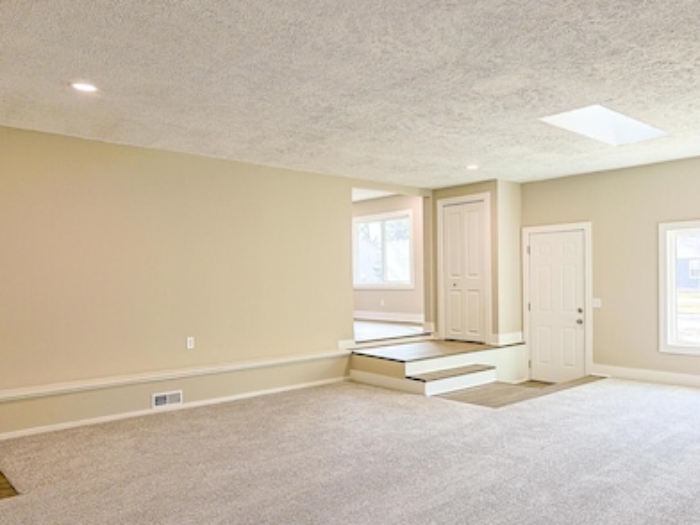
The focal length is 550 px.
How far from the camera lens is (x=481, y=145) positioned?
5.60 meters

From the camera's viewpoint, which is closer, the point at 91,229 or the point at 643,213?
the point at 91,229

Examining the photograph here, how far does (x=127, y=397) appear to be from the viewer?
5.38 meters

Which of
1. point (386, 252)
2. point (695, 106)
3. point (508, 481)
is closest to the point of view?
point (508, 481)

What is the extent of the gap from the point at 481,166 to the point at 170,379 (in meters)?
4.29

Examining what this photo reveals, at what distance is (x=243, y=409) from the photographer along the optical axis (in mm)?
5558

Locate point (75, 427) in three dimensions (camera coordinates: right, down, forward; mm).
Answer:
(-2432, 1482, 5016)

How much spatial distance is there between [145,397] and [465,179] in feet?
16.0

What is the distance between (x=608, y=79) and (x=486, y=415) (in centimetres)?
310

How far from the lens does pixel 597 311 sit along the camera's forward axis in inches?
274

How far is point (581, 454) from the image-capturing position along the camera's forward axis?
3919 millimetres

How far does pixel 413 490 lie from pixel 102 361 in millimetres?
3456

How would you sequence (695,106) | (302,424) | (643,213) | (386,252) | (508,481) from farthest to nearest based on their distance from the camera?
(386,252)
(643,213)
(302,424)
(695,106)
(508,481)

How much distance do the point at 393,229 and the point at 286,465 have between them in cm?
731

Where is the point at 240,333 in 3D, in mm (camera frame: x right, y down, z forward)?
(-1229, 808, 6285)

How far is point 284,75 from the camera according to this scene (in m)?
3.72

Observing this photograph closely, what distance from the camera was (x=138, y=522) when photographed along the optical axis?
3.07m

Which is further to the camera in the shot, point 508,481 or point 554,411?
point 554,411

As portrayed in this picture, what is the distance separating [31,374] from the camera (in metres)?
5.01

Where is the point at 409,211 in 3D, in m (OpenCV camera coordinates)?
(1.15, -0.94, 10.29)

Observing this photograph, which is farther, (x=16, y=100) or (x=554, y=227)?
(x=554, y=227)

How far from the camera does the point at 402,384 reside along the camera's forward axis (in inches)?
246

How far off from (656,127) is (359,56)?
3130 millimetres
